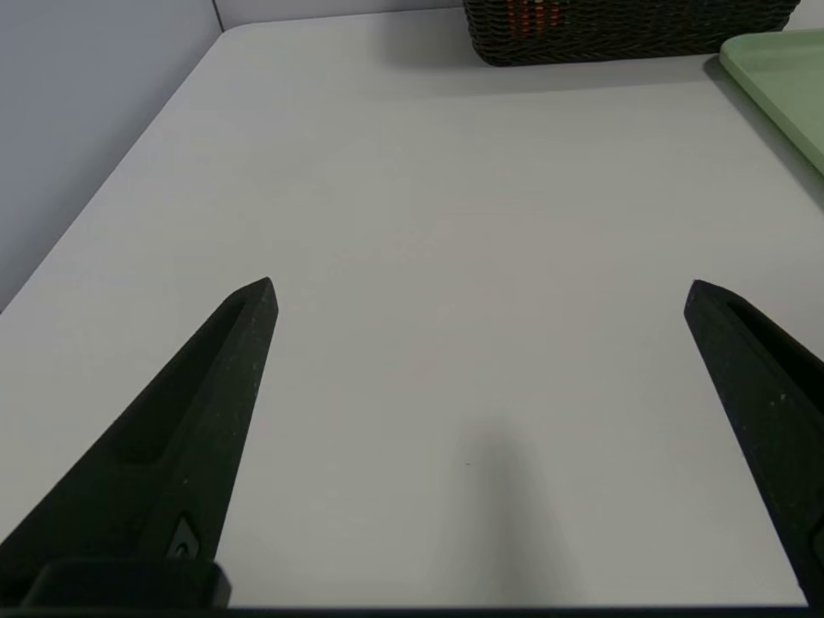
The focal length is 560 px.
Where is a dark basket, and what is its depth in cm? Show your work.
Pixel: (526, 31)
Edge pixels: (470, 33), (746, 33)
Apparent size = 746 - 470 = 276 px
Real size ≈ 20.8 cm
Depth = focal length * real size / apparent size = 560 * 20.8 / 276 = 42.2 cm
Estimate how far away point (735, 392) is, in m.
0.10
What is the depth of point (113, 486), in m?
0.07
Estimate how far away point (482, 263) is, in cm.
26.7
